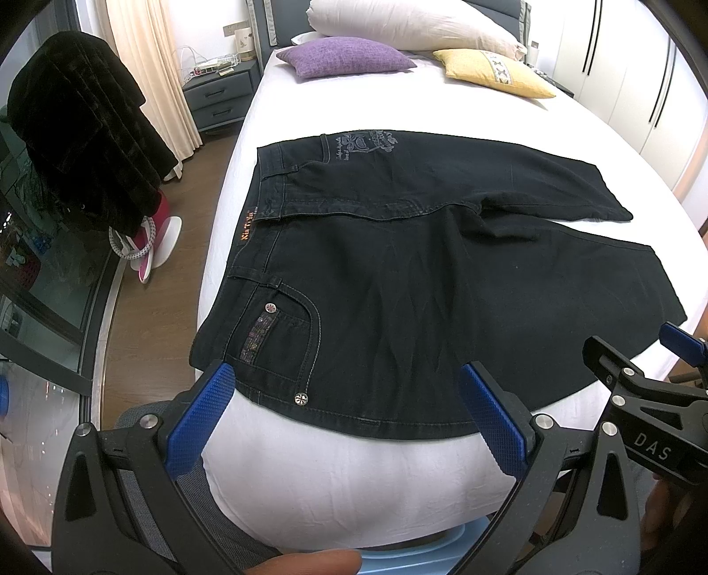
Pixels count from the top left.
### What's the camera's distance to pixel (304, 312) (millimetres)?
About 248 mm.

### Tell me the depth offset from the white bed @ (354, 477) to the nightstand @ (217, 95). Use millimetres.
1023 mm more distance.

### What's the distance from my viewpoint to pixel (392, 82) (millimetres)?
Looks like 663 mm.

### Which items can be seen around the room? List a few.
Bed, pants, purple pillow, yellow pillow, nightstand, curtain, wardrobe, blue-padded grippers

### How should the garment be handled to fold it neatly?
Pinch an edge, lift gently and fold one leg over the other.

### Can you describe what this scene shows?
A pair of black pants is spread out on a bed with white sheets in a bedroom, with pillows at the far end. Dark gripper jaws with blue pads reach in from the near side. Around the bed are a grey nightstand, a curtain, white wardrobe doors and a glass door on the left.

